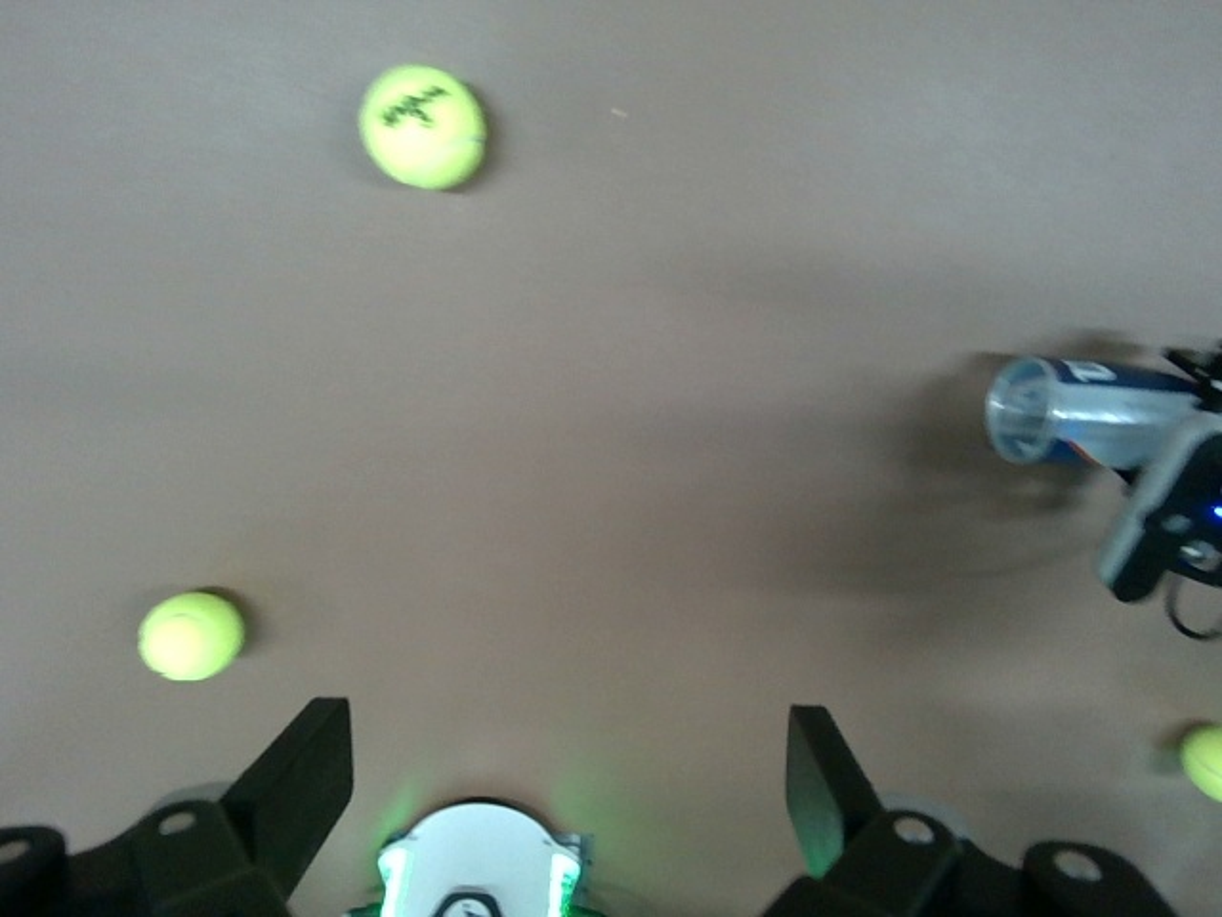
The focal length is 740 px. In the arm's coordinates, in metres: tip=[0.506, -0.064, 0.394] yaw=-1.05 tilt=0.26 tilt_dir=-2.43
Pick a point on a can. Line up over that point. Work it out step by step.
Can: at (1079, 411)
Spot straight below the gripper: (572, 365)
Offset right in the picture ≈ 0.319 m
Offset up in the picture ≈ -0.017 m
Picture right, in the arm's axes = (cos(yaw), sin(yaw)) = (cos(-1.05), sin(-1.05)) = (0.498, -0.867)
Picture up, in the arm's axes = (-sin(yaw), cos(yaw)) = (0.867, 0.498)
Move = offset right × picture right + offset up × picture up = 0.319 × (0.498, -0.867) + (-0.017) × (0.867, 0.498) = (0.144, -0.285) m
New position = tip + move = (0.506, -0.064) + (0.144, -0.285) = (0.650, -0.349) m
Distance to move = √(0.144² + (-0.285)²) = 0.319 m
Lined up already (within 0.02 m)? 0.319 ≥ 0.02, so no
